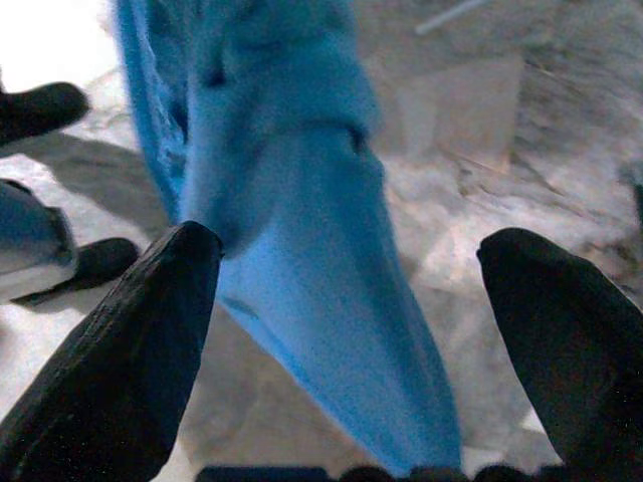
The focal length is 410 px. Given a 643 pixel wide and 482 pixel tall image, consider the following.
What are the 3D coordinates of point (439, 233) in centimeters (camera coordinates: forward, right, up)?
(86.7, 25.0, 0.9)

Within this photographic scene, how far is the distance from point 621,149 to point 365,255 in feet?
4.179

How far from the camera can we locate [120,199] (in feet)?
2.240

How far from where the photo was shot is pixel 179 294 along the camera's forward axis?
0.074 m

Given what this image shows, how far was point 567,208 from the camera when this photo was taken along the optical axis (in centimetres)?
98.7

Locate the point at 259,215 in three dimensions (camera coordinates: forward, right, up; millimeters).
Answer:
(98, -15, 5)

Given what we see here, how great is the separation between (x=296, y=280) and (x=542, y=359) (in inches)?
2.10

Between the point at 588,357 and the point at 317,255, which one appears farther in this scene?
the point at 317,255

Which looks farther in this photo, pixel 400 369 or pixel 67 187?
pixel 67 187

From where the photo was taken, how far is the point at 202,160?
11.3cm

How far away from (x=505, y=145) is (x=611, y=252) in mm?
392

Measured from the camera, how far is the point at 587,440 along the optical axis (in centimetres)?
6.5

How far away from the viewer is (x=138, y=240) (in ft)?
2.246

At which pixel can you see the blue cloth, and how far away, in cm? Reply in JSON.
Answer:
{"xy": [300, 251], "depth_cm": 9.3}

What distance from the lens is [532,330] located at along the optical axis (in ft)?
0.269

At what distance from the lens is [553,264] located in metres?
0.079

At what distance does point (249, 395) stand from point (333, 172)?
70.7cm

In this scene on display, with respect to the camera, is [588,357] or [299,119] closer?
[588,357]
